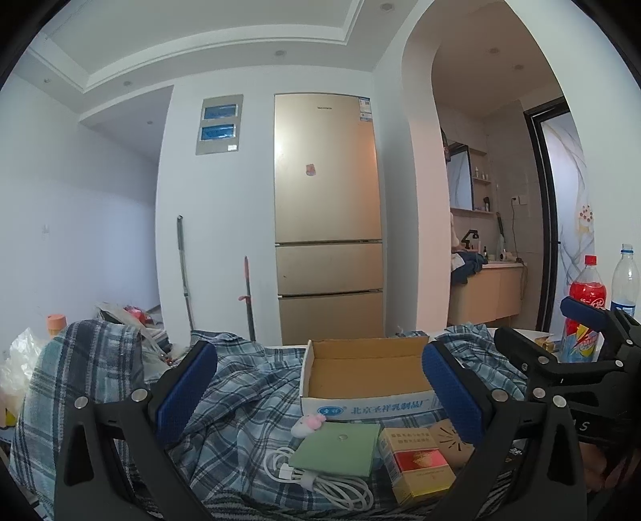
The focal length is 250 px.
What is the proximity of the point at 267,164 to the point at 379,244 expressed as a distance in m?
0.975

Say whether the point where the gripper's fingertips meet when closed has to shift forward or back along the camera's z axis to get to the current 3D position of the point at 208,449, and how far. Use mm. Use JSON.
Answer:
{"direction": "forward", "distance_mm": 66}

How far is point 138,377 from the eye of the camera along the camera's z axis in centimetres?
15.5

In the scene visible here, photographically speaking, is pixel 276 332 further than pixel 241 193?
Yes

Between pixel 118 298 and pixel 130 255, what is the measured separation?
0.609 metres

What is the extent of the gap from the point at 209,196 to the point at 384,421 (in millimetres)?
1696

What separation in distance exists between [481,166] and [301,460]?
246.5 centimetres

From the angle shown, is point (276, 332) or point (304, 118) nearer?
point (304, 118)

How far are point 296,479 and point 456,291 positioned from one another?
1552 millimetres

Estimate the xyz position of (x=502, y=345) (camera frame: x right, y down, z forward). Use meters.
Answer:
(0.120, 0.049, 0.125)

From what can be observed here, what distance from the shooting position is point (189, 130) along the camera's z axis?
57.47 inches

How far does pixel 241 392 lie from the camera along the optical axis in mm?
307

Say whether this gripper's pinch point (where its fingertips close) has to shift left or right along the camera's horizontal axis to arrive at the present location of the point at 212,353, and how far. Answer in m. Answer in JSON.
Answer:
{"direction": "left", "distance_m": 0.048}

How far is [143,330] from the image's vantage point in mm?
352

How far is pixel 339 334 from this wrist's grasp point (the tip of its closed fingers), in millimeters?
1134

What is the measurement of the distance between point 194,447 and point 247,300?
3.819ft

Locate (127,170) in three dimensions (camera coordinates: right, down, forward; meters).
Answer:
(-2.626, -1.353, 2.373)

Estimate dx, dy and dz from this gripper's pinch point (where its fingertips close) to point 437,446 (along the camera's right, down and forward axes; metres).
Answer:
(0.119, 0.144, 0.051)

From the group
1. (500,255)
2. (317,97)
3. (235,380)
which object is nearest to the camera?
(235,380)

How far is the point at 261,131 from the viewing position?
1.547 meters

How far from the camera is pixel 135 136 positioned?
82.41 inches

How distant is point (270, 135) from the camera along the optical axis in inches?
61.45

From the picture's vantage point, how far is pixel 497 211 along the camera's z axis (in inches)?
72.33

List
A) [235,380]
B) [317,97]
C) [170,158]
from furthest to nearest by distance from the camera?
[170,158]
[317,97]
[235,380]

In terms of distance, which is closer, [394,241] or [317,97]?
[317,97]

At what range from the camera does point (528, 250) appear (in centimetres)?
152.1

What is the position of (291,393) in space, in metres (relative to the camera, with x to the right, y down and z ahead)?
(-0.045, 0.192, 0.351)
